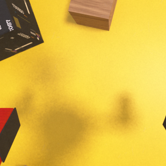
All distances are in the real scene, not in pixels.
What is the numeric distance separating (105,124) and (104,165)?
0.06 meters

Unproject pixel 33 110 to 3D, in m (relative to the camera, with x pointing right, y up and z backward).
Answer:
(-0.068, -0.038, -0.215)

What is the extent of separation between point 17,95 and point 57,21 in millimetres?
116

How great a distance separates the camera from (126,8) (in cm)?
18.6

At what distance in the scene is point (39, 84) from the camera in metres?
0.21

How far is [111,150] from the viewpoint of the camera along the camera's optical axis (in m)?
0.20

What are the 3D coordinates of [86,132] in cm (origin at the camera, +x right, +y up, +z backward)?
(0.5, -6.5, -20.3)

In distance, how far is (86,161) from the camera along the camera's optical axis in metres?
0.21

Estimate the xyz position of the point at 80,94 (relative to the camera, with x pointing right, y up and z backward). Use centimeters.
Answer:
(-0.3, -1.5, -20.2)

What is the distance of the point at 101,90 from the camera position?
19.7cm

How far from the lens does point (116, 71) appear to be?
7.57 inches

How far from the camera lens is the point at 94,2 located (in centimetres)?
15.2

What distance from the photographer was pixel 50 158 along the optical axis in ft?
0.70

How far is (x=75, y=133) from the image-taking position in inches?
8.13
